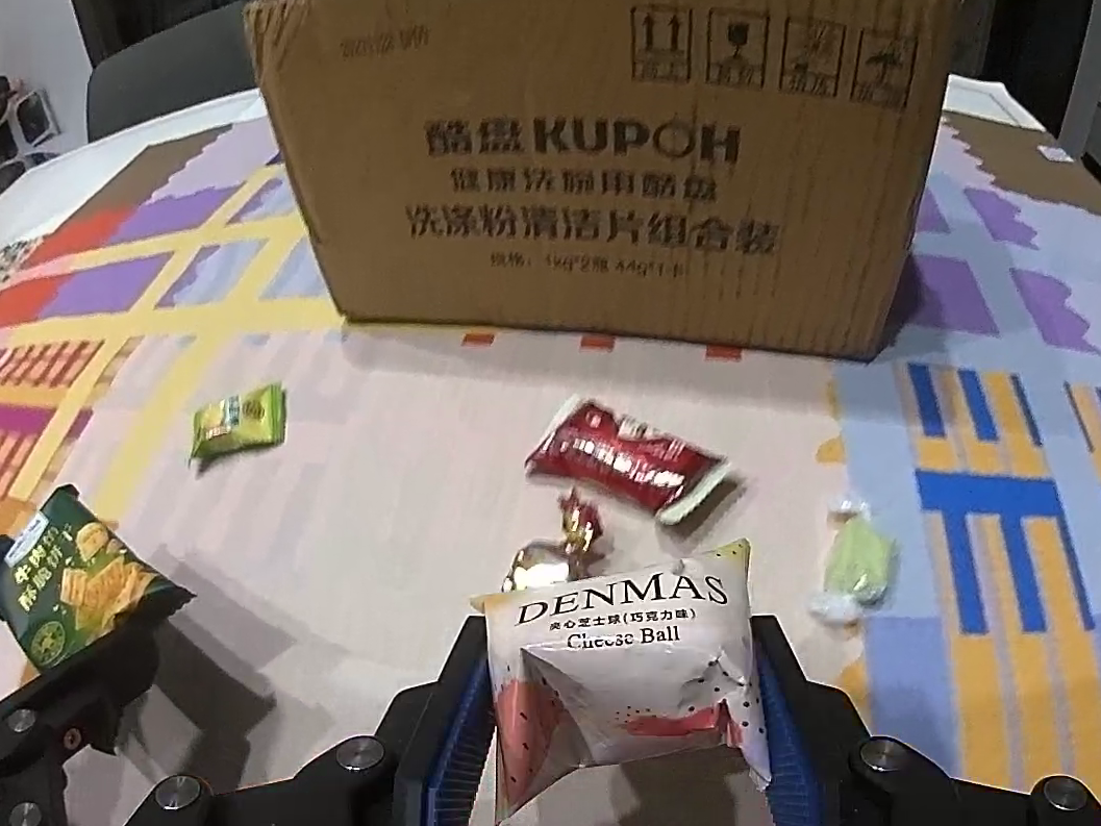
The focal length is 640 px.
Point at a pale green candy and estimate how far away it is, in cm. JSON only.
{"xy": [861, 567], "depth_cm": 17.9}
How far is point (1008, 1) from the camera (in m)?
2.152
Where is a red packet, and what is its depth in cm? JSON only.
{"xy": [622, 457], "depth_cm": 19.8}
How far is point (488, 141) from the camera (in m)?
0.189
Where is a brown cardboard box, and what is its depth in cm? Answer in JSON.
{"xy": [611, 160], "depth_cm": 19.0}
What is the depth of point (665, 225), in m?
0.207
